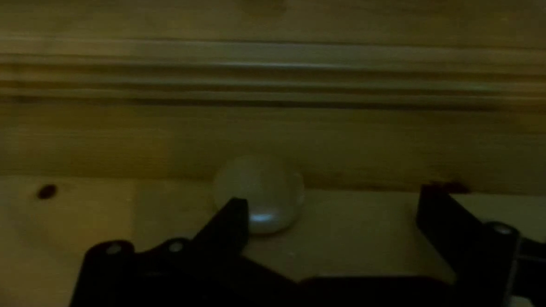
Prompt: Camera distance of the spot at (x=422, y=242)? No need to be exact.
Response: Roughly 16 cm.

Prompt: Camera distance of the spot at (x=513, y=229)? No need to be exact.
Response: Roughly 12 cm.

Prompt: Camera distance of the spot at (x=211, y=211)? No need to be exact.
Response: Roughly 17 cm.

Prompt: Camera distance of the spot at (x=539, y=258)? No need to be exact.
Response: Roughly 11 cm.

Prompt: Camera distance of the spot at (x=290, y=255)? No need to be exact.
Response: Roughly 15 cm.

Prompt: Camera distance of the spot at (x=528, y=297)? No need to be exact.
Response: Roughly 12 cm.

